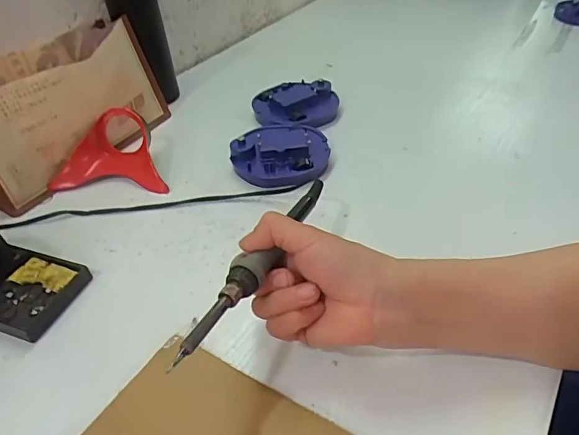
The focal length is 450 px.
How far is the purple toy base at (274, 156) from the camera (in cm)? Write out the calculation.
Edges: (230, 160), (330, 151)
True span across the view ~ 11.3 cm
Span in pixels = sqrt((330 - 230)**2 + (160 - 151)**2) = 100 px
Depth = focal length * true span / span in pixels = 450 * 11.3 / 100 = 50.9 cm
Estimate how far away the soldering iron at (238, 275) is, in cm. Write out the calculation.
Edges: (320, 180), (168, 371)
True span across the view ~ 16.7 cm
Span in pixels = sqrt((320 - 168)**2 + (371 - 180)**2) = 244 px
Depth = focal length * true span / span in pixels = 450 * 16.7 / 244 = 30.8 cm
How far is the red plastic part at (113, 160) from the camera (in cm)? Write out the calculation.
Edges: (48, 187), (168, 187)
True span across the view ~ 13.0 cm
Span in pixels = 168 - 48 = 120 px
Depth = focal length * true span / span in pixels = 450 * 13.0 / 120 = 48.8 cm
